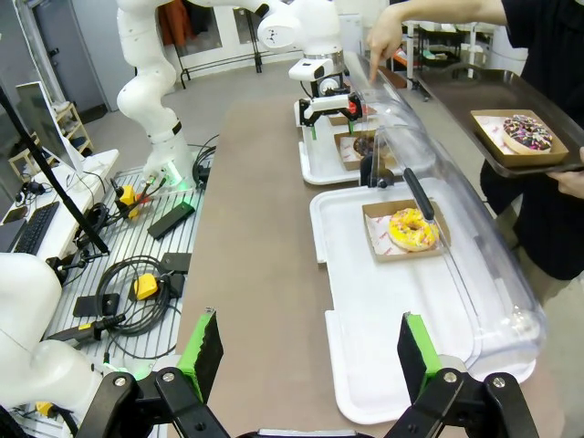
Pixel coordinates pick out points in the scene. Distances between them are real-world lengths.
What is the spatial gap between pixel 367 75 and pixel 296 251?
472 mm

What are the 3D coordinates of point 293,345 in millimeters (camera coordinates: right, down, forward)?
(1, 182, 489)

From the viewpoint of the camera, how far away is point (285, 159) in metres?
0.84

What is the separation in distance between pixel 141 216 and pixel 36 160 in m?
0.47

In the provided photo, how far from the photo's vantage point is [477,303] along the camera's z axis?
0.31 meters

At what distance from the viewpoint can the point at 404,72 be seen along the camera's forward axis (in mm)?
3284

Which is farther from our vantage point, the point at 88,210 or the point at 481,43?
the point at 481,43

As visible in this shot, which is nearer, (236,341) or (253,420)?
(253,420)

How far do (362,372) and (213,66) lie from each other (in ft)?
14.58

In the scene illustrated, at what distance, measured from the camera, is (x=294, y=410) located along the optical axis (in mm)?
417

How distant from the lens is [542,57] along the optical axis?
16.99 inches

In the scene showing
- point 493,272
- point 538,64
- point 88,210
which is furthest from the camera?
point 88,210

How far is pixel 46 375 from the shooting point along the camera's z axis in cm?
34.3

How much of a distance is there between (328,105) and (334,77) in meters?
0.08

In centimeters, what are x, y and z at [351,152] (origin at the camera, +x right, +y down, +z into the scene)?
(14.9, -18.7, 80.8)

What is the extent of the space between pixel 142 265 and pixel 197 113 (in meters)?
2.72

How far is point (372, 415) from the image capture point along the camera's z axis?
376mm

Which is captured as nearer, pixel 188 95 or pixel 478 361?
pixel 478 361

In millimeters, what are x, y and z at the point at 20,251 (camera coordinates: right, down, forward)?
(-933, 83, 858)

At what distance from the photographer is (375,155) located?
626 mm

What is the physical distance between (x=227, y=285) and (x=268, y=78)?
3.52 meters

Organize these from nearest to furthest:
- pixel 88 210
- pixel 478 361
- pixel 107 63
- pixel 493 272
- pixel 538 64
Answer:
pixel 478 361 < pixel 493 272 < pixel 538 64 < pixel 88 210 < pixel 107 63

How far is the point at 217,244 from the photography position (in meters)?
0.66
